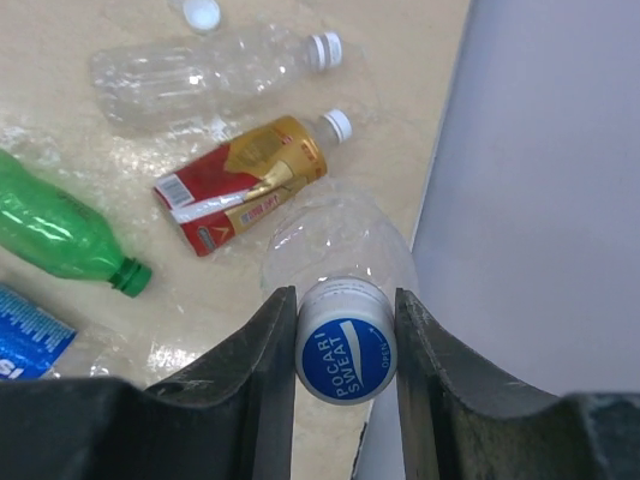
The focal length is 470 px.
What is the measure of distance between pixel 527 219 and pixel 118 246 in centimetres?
34.3

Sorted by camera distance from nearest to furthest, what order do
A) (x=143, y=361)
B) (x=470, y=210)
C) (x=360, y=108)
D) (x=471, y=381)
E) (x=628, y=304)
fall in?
(x=471, y=381) < (x=628, y=304) < (x=143, y=361) < (x=470, y=210) < (x=360, y=108)

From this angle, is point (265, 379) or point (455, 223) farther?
point (455, 223)

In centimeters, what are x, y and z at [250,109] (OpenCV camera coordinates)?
(-6.4, -12.2, 44.7)

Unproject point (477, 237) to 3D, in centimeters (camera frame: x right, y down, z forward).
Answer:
(15.0, -0.3, 44.0)

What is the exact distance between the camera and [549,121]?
386 mm

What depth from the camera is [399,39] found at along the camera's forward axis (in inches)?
19.76

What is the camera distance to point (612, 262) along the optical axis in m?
0.294

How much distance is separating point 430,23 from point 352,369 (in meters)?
0.486

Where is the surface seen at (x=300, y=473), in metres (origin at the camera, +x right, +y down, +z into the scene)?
(-0.019, 0.238, 0.481)

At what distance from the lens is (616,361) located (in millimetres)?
275

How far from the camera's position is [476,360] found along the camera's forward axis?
0.086 meters

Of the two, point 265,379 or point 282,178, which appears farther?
point 282,178

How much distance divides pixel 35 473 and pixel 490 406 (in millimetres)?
38

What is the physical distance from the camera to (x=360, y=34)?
490 millimetres

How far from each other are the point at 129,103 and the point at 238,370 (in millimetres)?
377

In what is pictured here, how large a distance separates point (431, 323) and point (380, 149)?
40.7 centimetres

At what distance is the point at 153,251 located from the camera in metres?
0.438

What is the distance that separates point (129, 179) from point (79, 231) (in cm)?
7.2

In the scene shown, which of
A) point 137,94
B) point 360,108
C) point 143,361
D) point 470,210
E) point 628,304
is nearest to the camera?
point 628,304

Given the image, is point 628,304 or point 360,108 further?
point 360,108

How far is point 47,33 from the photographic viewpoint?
0.411 m

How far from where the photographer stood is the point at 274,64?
418 mm
